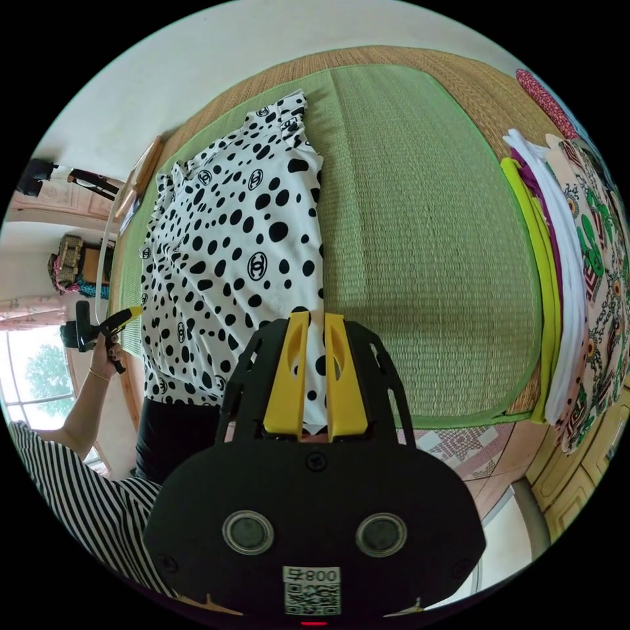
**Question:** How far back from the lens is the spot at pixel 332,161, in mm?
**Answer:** 193

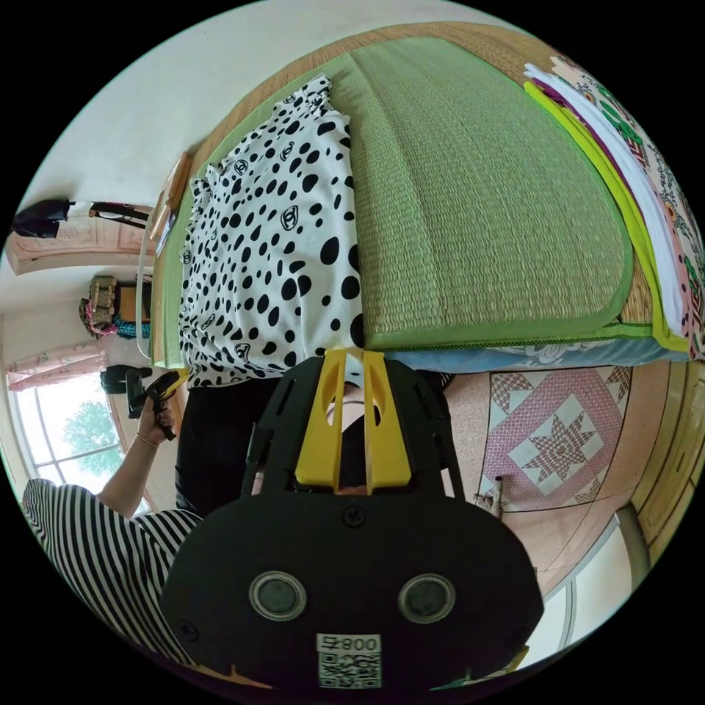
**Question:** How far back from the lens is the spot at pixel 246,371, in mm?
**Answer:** 304

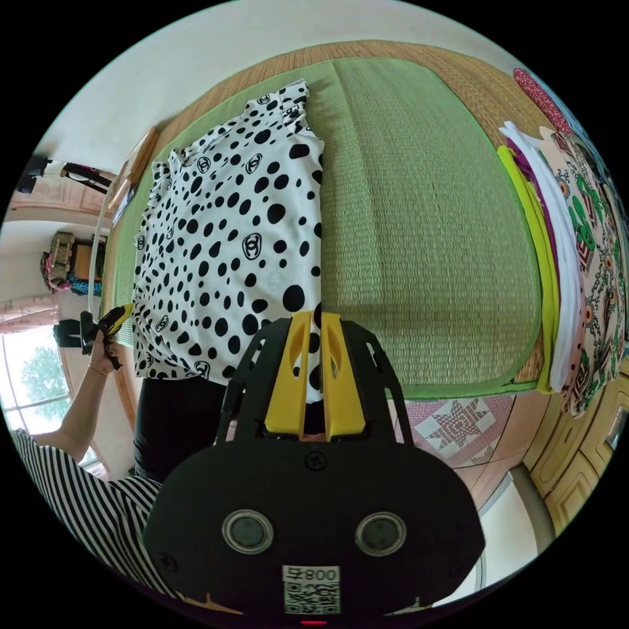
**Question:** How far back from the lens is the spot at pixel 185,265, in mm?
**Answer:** 269

